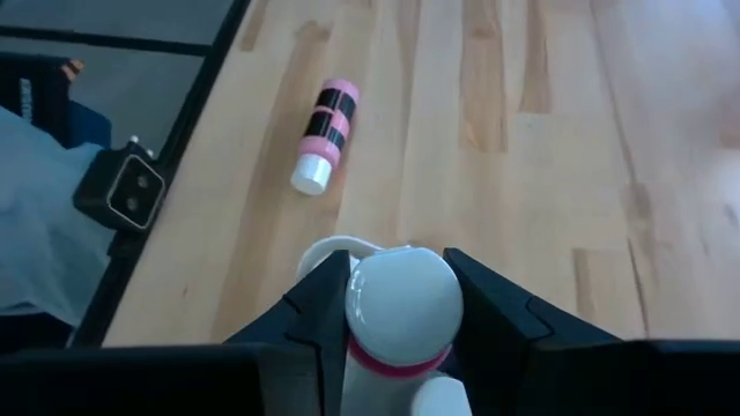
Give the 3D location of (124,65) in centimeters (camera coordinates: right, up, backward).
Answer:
(-101.5, 58.1, -155.1)

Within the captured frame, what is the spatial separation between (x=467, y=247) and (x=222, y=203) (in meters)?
0.193

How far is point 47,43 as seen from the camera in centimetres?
161.6

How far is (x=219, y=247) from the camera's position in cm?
28.1

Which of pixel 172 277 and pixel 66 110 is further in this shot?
pixel 66 110

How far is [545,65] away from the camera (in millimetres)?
368

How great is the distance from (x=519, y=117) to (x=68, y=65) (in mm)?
1897

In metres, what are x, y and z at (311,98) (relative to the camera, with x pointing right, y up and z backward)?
(-0.053, 0.098, -0.350)

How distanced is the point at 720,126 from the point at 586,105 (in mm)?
116

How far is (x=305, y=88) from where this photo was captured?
13.98 inches

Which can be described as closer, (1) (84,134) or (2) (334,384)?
(2) (334,384)

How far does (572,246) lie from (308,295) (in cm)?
26.4

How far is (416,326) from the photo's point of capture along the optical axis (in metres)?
0.083

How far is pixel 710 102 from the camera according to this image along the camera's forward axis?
1.135 feet

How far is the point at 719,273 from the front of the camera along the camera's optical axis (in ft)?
0.890

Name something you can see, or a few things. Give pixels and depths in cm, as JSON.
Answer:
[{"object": "white cap", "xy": [399, 348], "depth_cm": 8.1}]

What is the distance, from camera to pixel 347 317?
0.085 meters

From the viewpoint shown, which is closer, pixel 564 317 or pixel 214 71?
pixel 564 317
